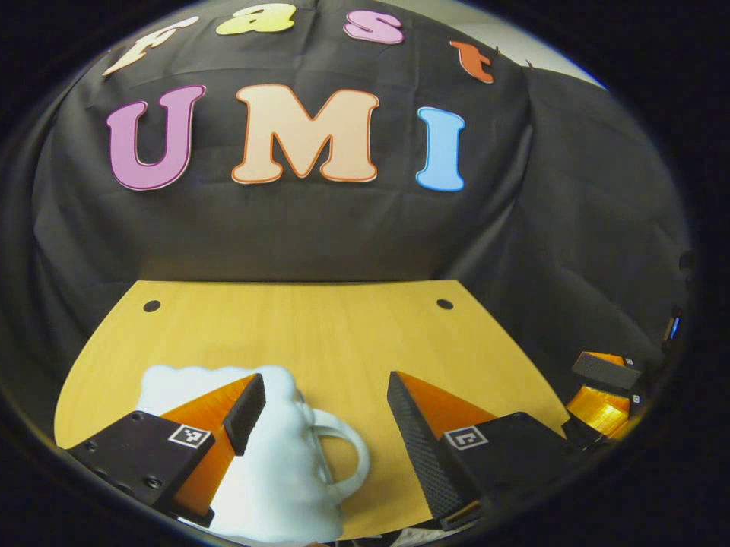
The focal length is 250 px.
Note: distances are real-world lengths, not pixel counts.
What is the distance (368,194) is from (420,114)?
29.9 cm

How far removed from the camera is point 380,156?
0.533 meters

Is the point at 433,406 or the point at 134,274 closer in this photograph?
the point at 433,406

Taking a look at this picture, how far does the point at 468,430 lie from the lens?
68mm

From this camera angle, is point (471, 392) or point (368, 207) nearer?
point (471, 392)

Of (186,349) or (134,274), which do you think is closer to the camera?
(186,349)

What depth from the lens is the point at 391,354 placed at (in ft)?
1.575

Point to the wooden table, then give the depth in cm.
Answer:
[330, 334], 50.7 cm

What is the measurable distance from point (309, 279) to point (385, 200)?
1.068 feet

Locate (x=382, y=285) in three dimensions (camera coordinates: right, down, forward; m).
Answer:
(0.052, 0.040, 0.727)

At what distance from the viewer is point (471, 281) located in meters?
0.797

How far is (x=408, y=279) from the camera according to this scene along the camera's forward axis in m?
0.794

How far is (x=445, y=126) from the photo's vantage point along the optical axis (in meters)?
0.538

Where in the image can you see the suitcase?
[269, 463]

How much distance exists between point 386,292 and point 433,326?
0.593 feet

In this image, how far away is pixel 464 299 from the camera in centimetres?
71.5

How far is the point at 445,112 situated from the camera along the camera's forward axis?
1.703ft

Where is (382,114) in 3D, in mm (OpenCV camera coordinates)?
(61, -438, 473)

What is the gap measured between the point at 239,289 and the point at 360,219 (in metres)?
0.386
